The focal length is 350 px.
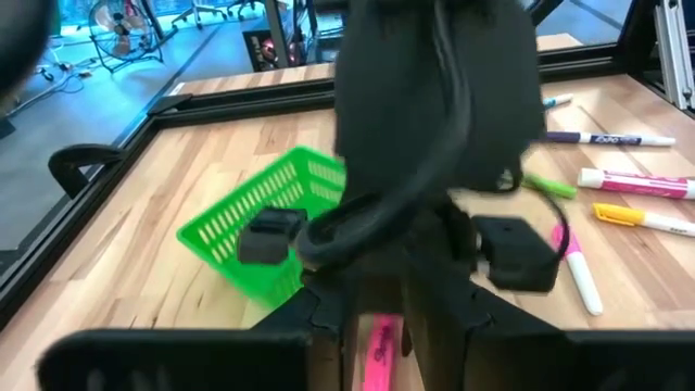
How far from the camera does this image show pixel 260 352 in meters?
0.036

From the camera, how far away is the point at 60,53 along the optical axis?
3.907m

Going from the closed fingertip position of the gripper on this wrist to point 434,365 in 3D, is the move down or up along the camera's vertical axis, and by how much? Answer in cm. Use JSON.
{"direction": "down", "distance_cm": 1.7}

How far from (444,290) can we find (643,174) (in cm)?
39.4

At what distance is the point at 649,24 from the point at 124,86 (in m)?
3.775

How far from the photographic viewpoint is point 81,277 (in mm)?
351

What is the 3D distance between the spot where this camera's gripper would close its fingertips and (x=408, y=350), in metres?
0.164

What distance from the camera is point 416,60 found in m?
0.096

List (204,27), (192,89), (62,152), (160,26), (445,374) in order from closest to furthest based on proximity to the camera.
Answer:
(445,374) < (62,152) < (192,89) < (160,26) < (204,27)

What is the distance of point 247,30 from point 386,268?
258.0 centimetres

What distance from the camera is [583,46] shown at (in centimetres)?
53.9

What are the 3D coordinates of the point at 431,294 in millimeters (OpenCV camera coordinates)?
(18, 21, 77)

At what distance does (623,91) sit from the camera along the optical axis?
47.0 cm

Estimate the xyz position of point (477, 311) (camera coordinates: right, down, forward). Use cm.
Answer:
(2.4, 2.1, 6.5)

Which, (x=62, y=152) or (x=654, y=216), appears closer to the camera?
(x=654, y=216)

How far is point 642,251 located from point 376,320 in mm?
227

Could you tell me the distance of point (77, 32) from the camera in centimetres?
385.0

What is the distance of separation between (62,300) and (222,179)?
20.0 centimetres

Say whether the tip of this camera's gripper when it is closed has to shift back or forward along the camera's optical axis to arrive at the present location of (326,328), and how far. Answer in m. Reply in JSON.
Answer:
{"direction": "back", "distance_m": 0.052}

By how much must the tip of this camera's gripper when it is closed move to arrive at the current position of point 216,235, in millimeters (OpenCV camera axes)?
(-123, 12, 188)

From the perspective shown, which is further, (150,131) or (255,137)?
(150,131)

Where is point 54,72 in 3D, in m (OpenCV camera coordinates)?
(-3.056, -1.314, 3.607)

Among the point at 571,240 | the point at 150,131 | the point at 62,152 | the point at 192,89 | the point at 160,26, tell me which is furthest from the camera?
the point at 160,26

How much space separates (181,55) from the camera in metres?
3.605

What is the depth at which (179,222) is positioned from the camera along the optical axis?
0.394 metres

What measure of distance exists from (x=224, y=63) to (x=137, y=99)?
820 millimetres

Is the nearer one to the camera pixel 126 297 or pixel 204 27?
pixel 126 297
